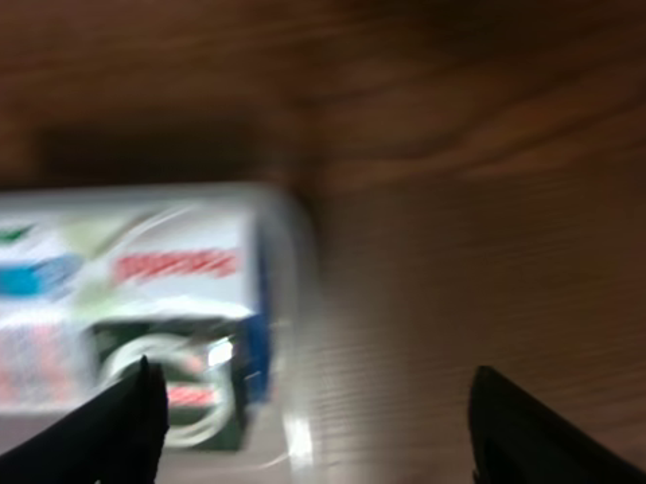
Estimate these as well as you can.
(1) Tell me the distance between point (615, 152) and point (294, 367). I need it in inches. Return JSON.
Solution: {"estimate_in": 8.3}
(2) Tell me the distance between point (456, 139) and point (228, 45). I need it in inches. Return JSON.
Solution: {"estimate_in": 4.9}
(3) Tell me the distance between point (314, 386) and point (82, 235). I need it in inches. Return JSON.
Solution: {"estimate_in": 6.0}
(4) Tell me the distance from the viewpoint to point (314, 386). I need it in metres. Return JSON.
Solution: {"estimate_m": 0.257}
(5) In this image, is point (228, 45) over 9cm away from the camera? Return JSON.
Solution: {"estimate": true}
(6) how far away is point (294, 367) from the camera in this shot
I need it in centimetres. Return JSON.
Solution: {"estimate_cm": 25.4}
